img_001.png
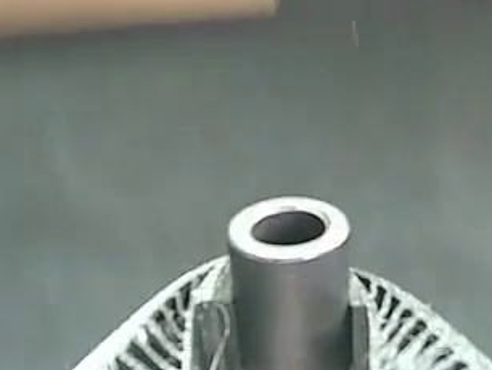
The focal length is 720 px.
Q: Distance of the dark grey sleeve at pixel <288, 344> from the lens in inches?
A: I'd say 5 inches.
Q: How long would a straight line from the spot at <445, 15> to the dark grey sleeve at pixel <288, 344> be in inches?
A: Around 11 inches, point to point.
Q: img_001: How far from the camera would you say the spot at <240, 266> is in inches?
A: It's about 4 inches away.
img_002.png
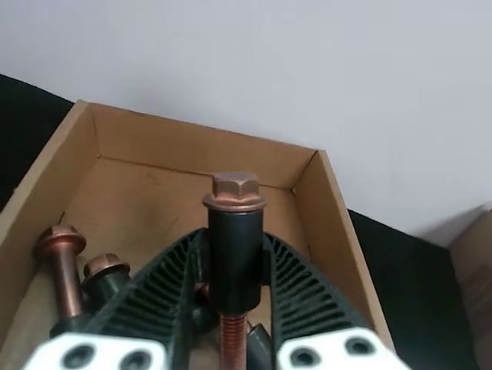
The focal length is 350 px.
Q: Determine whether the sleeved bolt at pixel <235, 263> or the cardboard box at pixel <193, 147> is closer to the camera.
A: The nearer one is the sleeved bolt.
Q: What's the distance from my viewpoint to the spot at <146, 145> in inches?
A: It's 9 inches away.
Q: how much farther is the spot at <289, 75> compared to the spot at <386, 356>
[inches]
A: Looks like 5 inches.
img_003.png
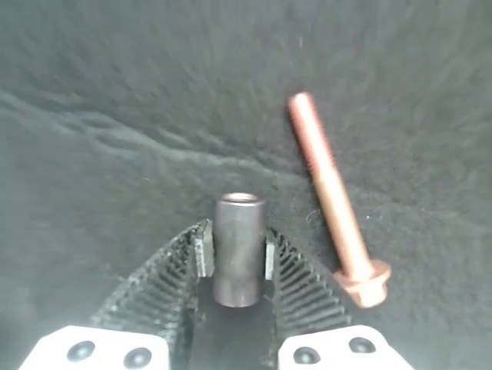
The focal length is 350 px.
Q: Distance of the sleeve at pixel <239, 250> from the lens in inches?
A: I'd say 5 inches.
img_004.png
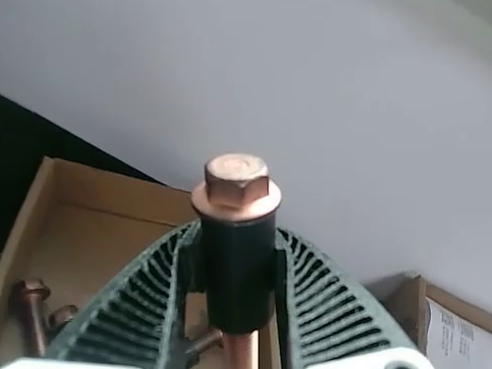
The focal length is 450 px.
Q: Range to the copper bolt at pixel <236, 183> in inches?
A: Approximately 4 inches.
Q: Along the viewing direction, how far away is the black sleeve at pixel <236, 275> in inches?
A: It's 5 inches away.
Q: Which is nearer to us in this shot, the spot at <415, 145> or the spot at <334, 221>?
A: The spot at <415, 145> sits closer.
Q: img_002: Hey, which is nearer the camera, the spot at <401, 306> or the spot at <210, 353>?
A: That's the spot at <210, 353>.
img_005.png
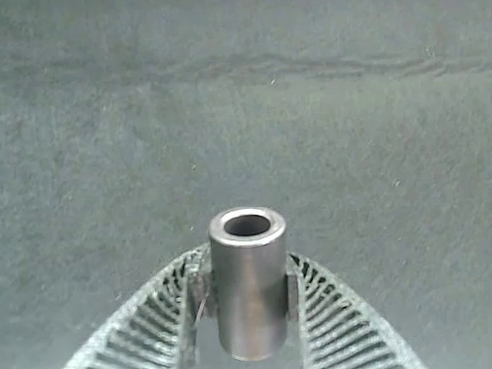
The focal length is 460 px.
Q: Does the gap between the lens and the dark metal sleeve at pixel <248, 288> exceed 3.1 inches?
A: yes
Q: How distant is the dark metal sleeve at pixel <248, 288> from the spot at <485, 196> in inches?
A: About 10 inches.
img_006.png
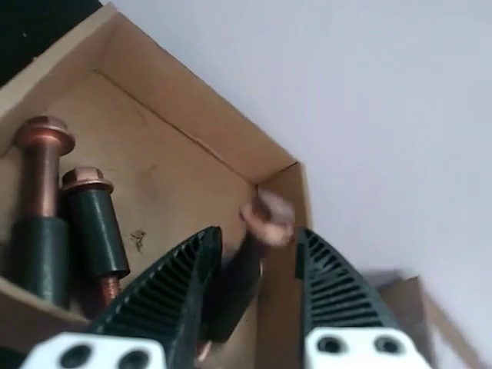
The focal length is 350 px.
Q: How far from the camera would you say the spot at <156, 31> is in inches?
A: About 10 inches from the camera.
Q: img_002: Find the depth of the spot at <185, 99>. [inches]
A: About 9 inches.
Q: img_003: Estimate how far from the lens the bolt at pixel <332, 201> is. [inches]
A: 5 inches.
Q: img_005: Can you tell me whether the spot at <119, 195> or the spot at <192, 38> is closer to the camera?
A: The spot at <119, 195> is in front.
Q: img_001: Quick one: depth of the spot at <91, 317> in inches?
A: Estimated at 10 inches.
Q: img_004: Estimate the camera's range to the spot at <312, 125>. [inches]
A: 12 inches or so.
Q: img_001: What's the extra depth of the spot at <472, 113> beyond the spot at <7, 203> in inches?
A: Approximately 2 inches.
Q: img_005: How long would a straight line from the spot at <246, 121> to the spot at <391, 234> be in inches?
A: That's roughly 4 inches.
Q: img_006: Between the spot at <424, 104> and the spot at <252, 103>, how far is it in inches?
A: 5 inches
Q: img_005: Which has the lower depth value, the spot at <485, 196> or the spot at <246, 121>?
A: The closer one is the spot at <246, 121>.
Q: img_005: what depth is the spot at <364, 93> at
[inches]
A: 12 inches or so.
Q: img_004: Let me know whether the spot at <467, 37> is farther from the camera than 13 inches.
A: no
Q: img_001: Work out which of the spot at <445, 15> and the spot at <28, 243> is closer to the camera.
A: The spot at <28, 243> is in front.
